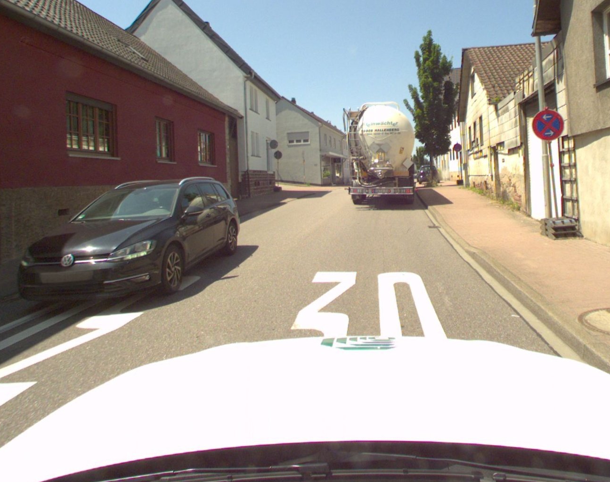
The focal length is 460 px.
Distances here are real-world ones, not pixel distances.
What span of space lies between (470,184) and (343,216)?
12.7 metres

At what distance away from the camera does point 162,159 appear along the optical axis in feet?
52.7

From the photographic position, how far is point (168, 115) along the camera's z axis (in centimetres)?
1618

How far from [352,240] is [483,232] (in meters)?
2.87

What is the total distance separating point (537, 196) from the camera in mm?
11175

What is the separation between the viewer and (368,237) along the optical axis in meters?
9.94

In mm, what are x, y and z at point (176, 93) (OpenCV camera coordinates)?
(-4637, -5344, 16604)

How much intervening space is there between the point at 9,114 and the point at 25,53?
56.5 inches

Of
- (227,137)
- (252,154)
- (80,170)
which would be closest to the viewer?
(80,170)

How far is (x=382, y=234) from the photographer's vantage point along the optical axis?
10237 mm

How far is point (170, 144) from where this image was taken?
656 inches

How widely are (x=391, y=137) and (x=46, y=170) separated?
10.2 metres

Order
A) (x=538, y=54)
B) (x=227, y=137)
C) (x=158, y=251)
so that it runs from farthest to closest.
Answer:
(x=227, y=137) → (x=538, y=54) → (x=158, y=251)

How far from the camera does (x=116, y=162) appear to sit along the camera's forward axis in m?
13.0

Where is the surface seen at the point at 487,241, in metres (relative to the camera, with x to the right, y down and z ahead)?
(3.43, 0.02, 8.37)

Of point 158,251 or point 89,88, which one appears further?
point 89,88

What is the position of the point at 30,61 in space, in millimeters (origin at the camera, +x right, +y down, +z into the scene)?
(-5639, -3715, 9618)

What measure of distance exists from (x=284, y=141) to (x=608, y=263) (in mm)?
44268

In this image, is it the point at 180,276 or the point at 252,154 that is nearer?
the point at 180,276

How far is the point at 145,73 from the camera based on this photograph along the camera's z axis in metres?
13.2

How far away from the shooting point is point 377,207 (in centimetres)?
1725

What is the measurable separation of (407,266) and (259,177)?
2280 cm

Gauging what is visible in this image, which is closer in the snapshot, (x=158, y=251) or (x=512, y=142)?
(x=158, y=251)
